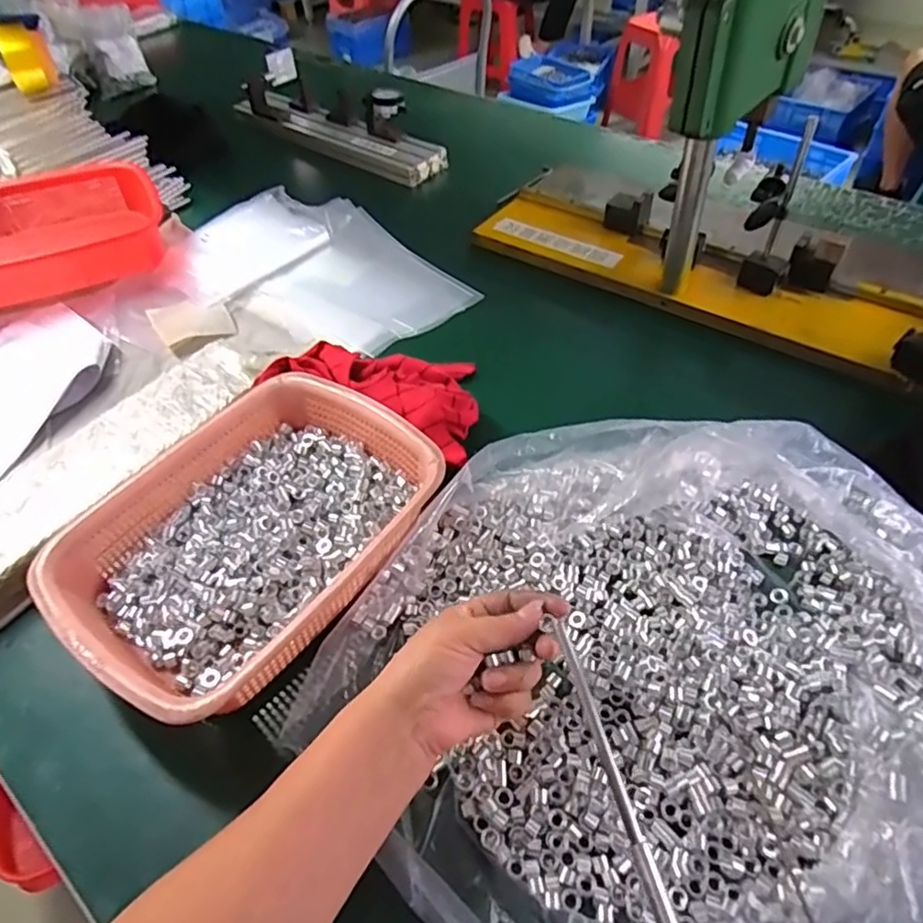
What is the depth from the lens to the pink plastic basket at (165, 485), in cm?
52.8
